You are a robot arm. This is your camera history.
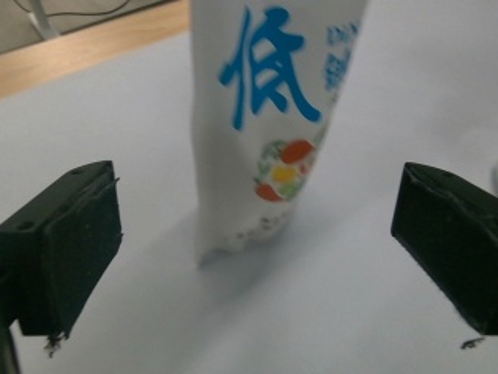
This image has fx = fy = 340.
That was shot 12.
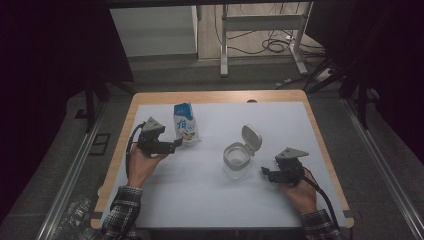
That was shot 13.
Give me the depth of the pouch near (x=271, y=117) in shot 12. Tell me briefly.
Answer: Looks like 12.8 centimetres.
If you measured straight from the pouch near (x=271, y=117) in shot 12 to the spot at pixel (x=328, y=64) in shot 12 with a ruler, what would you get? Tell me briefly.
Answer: Roughly 2.8 centimetres in a straight line.
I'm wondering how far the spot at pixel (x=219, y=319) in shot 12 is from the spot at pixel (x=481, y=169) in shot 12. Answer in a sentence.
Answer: It comes to 21.3 centimetres.
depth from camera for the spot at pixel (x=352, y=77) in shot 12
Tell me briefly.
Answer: Roughly 30.5 centimetres.
